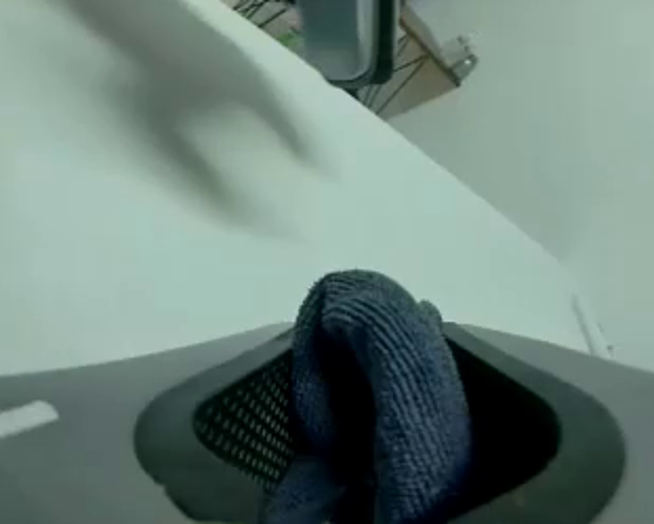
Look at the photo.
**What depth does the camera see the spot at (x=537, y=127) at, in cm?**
The camera is 94.1 centimetres from the spot at (x=537, y=127).

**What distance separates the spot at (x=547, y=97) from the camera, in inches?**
The depth is 35.6 inches.

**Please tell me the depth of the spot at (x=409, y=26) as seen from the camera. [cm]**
About 106.7 centimetres.

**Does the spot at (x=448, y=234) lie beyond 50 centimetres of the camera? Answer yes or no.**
No

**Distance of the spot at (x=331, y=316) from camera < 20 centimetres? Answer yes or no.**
Yes

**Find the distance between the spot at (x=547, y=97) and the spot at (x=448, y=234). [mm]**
1053 millimetres or so.

